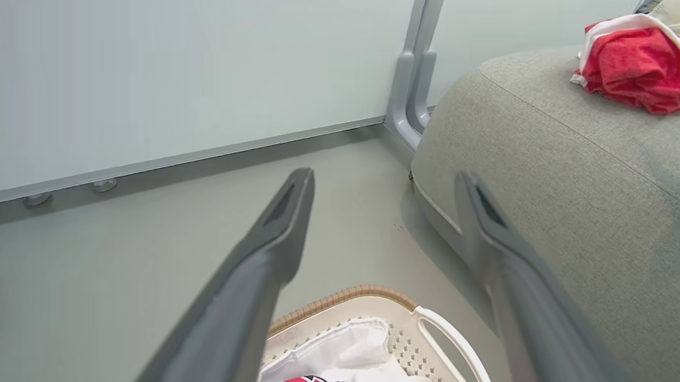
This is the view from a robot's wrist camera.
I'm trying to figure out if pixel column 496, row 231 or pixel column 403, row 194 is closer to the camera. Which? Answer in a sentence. In this photo, of pixel column 496, row 231 and pixel column 403, row 194, the one closer to the camera is pixel column 496, row 231.
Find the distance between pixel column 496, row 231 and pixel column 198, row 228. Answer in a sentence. Going straight from pixel column 496, row 231 to pixel column 198, row 228 covers 599mm.
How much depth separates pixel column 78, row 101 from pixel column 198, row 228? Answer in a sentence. Taking pixel column 78, row 101 as the reference, pixel column 198, row 228 is farther away by 121mm.
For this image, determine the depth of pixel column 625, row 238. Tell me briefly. Pixel column 625, row 238 is at a depth of 324mm.
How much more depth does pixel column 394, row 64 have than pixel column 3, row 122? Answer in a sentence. In this image, pixel column 394, row 64 is behind pixel column 3, row 122 by roughly 251mm.
